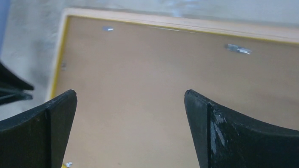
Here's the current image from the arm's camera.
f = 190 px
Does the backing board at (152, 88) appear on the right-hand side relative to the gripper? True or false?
true

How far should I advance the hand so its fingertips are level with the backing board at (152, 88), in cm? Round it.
around 8 cm

